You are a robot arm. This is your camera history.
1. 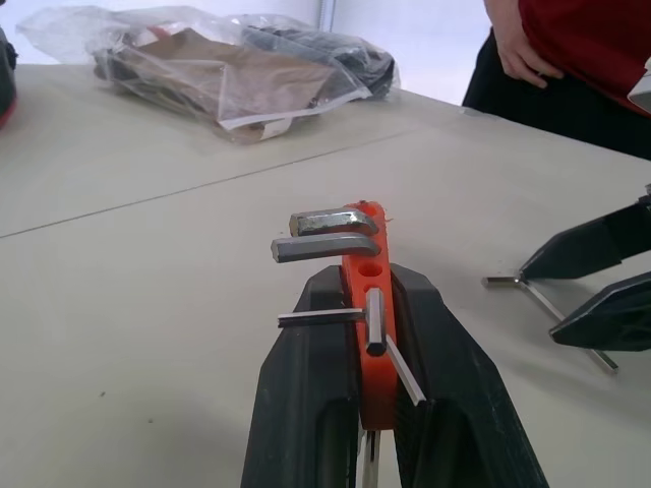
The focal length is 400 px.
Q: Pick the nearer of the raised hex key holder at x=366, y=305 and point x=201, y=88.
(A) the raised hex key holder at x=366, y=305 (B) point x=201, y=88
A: A
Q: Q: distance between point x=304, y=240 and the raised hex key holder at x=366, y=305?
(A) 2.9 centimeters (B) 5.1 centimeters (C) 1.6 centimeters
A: C
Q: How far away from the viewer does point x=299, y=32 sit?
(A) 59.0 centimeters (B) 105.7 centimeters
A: A
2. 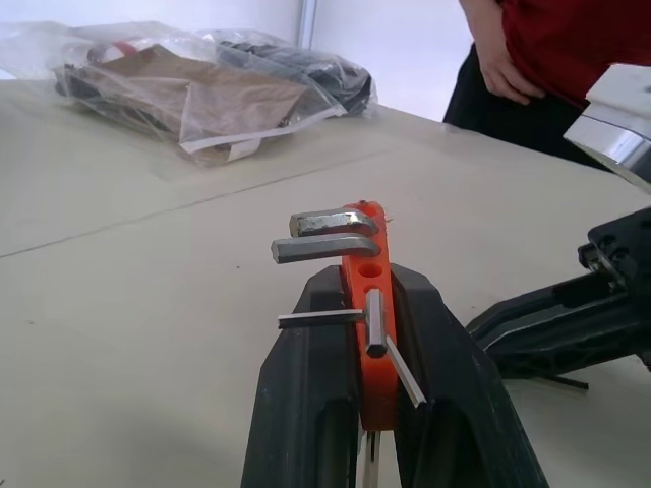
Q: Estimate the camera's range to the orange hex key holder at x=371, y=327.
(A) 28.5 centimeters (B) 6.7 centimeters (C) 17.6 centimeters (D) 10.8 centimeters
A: B
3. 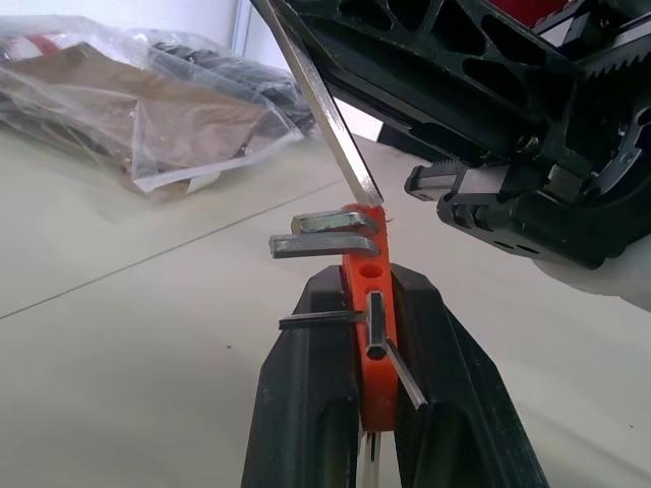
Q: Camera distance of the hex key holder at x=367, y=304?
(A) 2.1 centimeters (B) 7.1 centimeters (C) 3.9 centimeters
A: B
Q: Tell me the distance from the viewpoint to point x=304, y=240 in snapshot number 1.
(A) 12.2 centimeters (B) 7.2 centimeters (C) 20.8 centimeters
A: B
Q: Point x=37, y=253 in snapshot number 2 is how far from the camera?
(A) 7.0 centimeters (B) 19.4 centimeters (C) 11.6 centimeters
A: B
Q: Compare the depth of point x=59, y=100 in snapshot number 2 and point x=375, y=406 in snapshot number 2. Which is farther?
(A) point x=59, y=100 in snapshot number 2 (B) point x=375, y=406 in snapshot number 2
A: A
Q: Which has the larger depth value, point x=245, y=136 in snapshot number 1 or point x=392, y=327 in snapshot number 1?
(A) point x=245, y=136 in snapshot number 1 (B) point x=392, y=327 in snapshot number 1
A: A
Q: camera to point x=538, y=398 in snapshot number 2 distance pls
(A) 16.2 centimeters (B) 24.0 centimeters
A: A
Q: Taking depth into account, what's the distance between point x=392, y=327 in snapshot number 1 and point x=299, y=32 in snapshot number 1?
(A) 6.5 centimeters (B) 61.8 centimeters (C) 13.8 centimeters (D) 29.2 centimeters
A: B
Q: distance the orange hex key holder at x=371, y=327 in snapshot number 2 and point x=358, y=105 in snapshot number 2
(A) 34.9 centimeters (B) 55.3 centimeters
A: B
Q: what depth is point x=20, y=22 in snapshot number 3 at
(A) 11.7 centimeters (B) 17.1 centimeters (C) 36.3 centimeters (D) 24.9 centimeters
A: C
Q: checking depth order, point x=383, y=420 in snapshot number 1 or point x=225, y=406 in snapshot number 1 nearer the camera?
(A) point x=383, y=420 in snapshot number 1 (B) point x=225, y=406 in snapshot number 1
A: A
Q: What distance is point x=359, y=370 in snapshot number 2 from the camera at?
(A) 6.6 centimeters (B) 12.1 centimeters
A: A
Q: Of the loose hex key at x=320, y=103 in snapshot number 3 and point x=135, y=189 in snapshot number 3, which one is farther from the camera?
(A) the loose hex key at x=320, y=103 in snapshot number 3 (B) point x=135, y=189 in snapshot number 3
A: B
